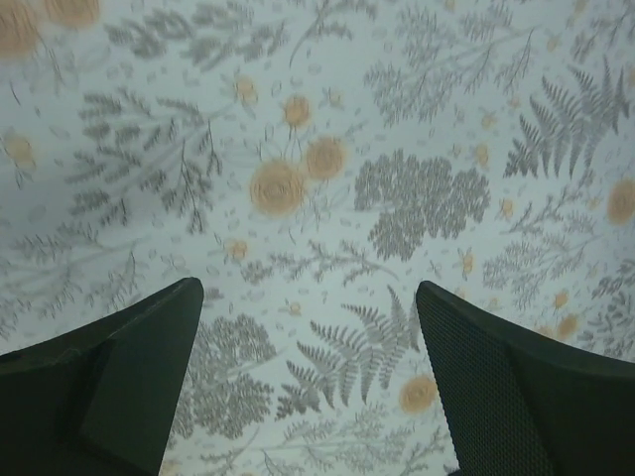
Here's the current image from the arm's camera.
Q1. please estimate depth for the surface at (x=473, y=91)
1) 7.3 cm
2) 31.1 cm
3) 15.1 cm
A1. 2

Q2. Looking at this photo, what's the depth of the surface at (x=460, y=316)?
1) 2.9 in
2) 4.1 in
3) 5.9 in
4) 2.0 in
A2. 2

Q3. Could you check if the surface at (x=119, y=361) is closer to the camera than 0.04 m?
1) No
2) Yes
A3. 1

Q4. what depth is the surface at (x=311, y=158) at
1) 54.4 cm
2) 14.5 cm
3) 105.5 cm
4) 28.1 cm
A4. 4

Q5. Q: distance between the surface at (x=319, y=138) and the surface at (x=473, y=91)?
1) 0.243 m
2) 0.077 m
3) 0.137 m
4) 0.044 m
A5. 3

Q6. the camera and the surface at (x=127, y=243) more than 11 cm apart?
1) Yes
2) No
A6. 1

